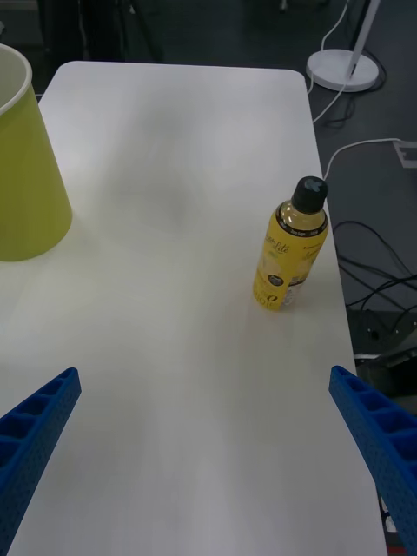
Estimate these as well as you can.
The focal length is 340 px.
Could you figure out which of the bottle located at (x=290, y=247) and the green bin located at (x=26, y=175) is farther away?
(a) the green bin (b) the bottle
(a) the green bin
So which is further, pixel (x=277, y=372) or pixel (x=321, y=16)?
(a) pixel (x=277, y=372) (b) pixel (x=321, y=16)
(b) pixel (x=321, y=16)
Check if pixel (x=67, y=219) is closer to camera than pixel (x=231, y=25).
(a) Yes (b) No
(a) Yes
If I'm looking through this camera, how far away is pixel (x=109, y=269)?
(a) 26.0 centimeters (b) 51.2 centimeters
(b) 51.2 centimeters
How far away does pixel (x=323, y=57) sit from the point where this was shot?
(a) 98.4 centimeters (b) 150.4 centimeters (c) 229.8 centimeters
(c) 229.8 centimeters
